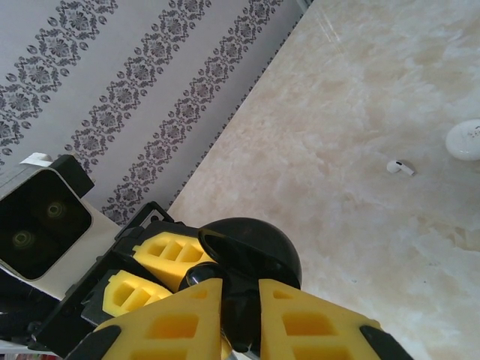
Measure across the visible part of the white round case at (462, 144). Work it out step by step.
True size ≈ 4.3 cm
Endpoints: (462, 122), (462, 160)
Size in the image = 160 - 122 = 38 px
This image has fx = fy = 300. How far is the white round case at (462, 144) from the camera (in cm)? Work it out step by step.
Distance = focal length · true size / size in the image = 300 · 4.3 / 38 = 33.9 cm
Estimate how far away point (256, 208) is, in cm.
50.0
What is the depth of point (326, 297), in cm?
35.5
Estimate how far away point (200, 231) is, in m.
0.118
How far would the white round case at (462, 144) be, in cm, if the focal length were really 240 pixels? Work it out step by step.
Distance = focal length · true size / size in the image = 240 · 4.3 / 38 = 27.2 cm
